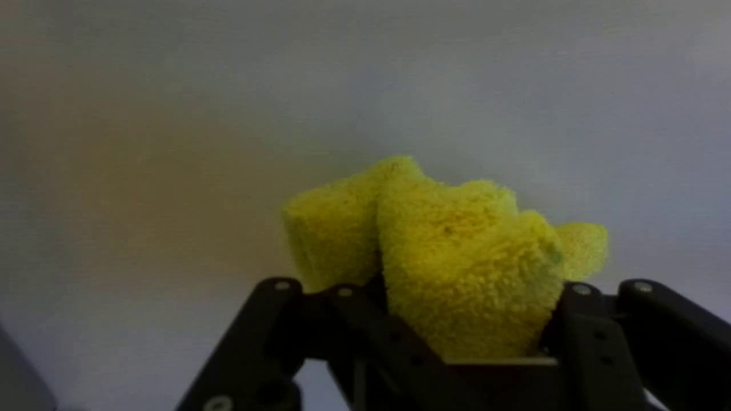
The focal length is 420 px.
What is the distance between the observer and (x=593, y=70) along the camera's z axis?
18.9 cm

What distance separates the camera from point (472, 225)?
12.2 cm

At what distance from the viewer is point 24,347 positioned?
0.326m

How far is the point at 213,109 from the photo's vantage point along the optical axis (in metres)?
0.209

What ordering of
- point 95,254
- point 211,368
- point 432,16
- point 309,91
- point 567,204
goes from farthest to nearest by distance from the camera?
point 95,254, point 567,204, point 309,91, point 432,16, point 211,368

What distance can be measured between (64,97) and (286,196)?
120mm

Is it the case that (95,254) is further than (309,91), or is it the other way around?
(95,254)

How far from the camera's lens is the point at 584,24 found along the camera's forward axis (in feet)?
0.588

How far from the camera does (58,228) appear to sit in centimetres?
25.7

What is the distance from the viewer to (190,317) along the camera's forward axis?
29.0 centimetres

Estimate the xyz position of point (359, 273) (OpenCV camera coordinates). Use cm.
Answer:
(-0.3, 2.2, 14.0)

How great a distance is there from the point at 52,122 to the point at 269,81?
12.0 centimetres

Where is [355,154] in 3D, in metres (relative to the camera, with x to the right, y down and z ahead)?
(-0.006, -0.028, 0.217)

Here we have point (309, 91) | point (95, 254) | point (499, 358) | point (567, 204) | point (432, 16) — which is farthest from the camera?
point (95, 254)

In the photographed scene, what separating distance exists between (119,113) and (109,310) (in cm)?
15.4

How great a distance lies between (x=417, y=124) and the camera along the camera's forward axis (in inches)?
8.12

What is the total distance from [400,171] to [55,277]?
0.869ft

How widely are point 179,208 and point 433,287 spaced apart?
0.183 metres

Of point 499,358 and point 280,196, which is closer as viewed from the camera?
point 499,358

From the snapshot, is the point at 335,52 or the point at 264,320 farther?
the point at 335,52

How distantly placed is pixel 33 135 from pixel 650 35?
0.304 metres

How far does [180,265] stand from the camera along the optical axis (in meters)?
0.265

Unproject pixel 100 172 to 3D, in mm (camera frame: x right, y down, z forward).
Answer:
(-148, -20, 233)
